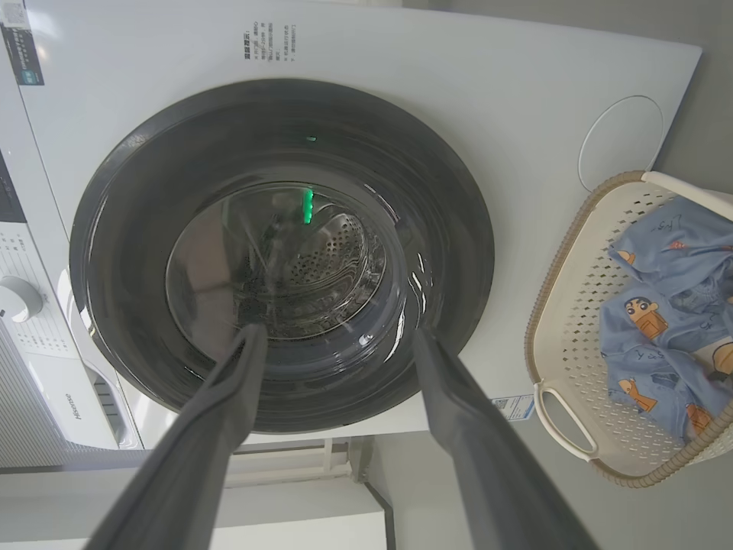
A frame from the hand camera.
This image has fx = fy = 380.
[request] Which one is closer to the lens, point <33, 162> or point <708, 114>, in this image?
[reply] point <33, 162>
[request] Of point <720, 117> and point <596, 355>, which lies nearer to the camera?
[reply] point <720, 117>
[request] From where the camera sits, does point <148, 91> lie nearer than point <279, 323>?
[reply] yes
